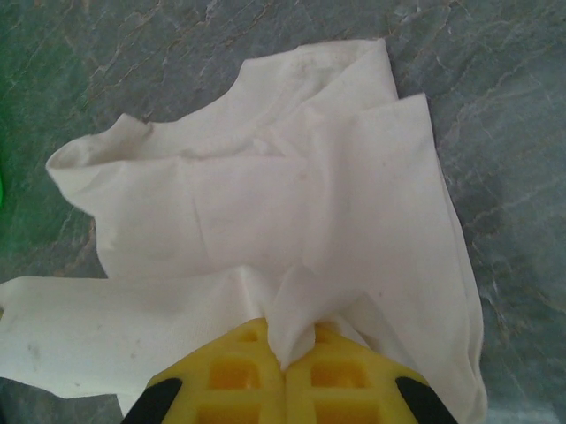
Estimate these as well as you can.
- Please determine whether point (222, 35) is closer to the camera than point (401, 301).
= no
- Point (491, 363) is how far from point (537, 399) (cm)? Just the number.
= 2.4
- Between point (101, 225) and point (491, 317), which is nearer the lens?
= point (491, 317)
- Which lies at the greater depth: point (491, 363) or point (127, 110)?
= point (127, 110)
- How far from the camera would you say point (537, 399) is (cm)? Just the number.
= 16.8
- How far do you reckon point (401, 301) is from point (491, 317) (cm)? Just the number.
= 4.4
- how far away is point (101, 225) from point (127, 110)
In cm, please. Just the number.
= 9.8
